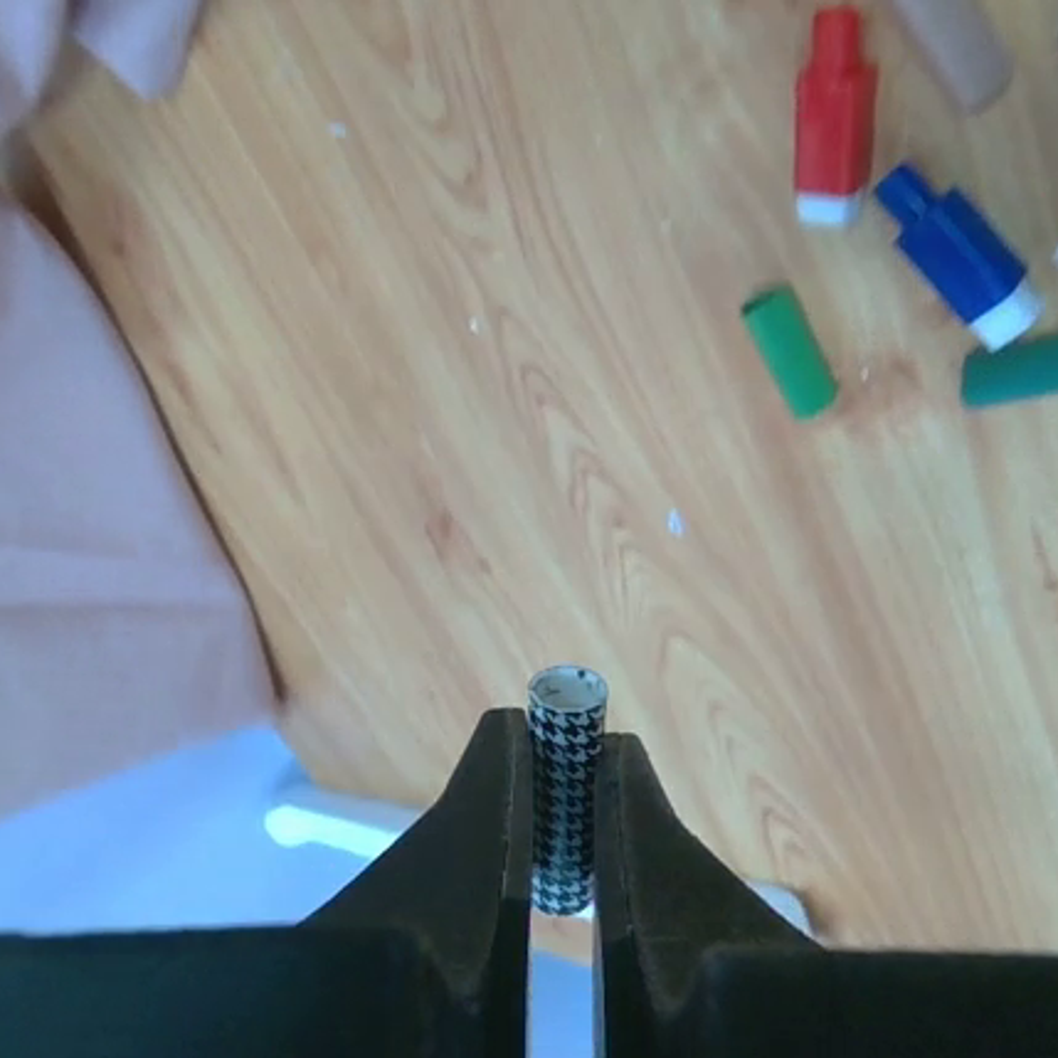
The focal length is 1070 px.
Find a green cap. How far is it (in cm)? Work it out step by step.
Pixel: (773, 314)
Endpoints: (762, 292), (822, 411)
Apparent size = √((822 − 762)² + (411 − 292)²) = 133 px
Actual size ≈ 3.2 cm
Depth = focal length × actual size / apparent size = 1070 × 3.2 / 133 = 25.7 cm
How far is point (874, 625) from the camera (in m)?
0.303
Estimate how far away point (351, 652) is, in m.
0.497
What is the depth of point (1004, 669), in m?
0.286
